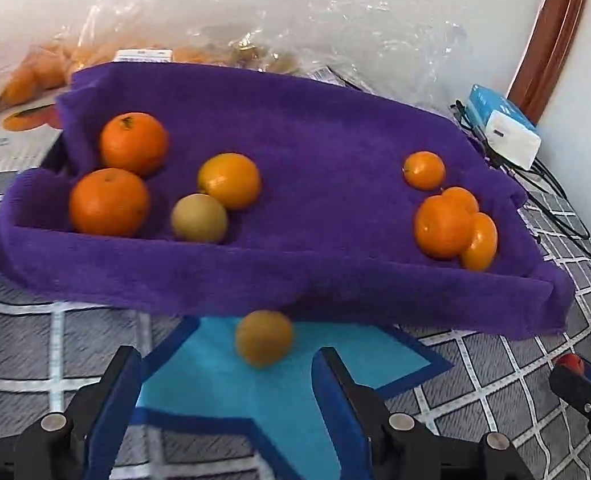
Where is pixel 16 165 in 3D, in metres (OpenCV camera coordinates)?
(-0.189, -0.056, 0.182)

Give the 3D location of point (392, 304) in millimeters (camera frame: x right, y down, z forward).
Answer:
(48, 31, 167)

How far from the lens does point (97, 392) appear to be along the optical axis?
74mm

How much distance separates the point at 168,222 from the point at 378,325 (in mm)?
124

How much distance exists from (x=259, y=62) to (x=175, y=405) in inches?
11.89

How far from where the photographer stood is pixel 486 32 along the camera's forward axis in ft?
1.455

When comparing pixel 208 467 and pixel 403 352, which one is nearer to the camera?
pixel 208 467

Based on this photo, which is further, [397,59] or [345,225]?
[397,59]

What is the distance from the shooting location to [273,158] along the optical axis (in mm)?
244

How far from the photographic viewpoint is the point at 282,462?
0.393 ft

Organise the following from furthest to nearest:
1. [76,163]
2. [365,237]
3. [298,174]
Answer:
1. [298,174]
2. [365,237]
3. [76,163]

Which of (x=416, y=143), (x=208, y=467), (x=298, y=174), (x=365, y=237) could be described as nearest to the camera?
(x=208, y=467)

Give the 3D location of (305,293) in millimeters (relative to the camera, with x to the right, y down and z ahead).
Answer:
(4, 23, 150)

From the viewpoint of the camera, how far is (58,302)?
134mm

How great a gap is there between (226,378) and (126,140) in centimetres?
13.9

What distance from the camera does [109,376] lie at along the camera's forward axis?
0.082m

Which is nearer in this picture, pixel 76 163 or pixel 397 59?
pixel 76 163

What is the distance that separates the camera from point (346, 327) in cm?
17.3

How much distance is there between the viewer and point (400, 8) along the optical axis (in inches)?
12.43

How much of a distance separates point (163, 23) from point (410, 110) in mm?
255

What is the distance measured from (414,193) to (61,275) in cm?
24.1

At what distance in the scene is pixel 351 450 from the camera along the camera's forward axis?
2.88 inches

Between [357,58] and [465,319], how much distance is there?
1.005ft
